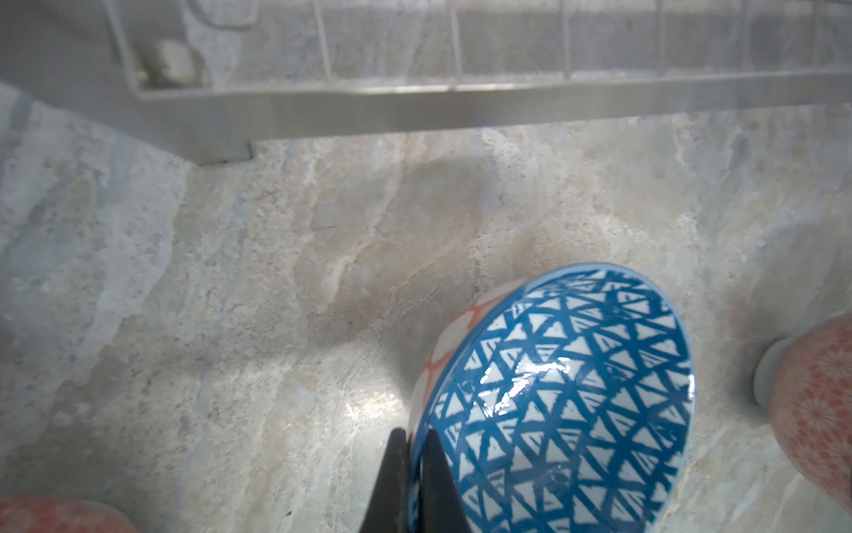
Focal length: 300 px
If this photo were rotated 360 degrees, which side would the blue-white bowl at (560, 404) be on, left or right? right
To move the blue-white bowl at (560, 404) toward the middle of the image, do I slide it left or right? left
